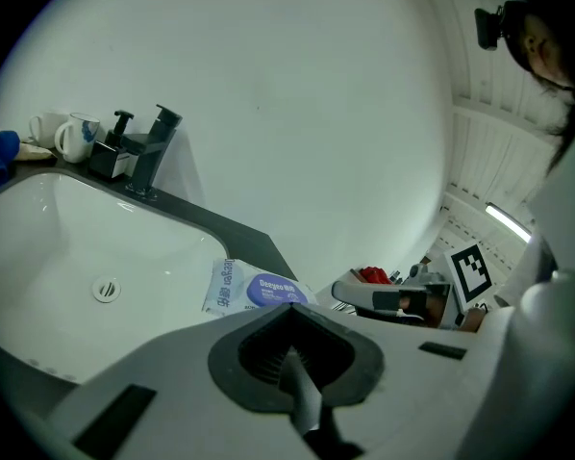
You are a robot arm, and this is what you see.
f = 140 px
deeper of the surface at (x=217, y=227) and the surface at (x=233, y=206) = surface at (x=233, y=206)
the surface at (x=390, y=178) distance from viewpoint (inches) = 28.6
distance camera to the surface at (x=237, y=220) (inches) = 17.4
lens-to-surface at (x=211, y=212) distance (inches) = 15.1
